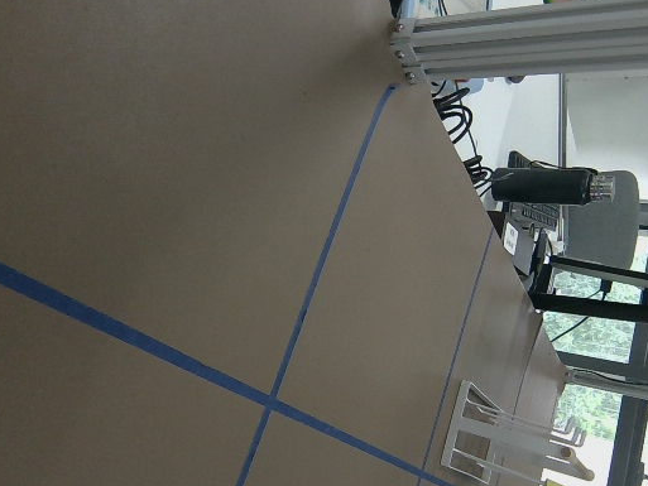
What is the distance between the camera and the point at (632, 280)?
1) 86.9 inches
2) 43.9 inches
2
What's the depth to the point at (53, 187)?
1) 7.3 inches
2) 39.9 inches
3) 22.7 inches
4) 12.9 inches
4
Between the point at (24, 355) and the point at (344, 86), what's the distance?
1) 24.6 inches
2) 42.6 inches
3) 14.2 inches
3
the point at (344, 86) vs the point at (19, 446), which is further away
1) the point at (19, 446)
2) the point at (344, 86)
2
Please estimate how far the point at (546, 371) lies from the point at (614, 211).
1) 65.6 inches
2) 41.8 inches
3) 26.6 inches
2
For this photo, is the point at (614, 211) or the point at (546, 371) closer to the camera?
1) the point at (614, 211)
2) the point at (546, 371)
2
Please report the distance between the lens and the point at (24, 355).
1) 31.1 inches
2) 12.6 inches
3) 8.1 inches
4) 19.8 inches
2
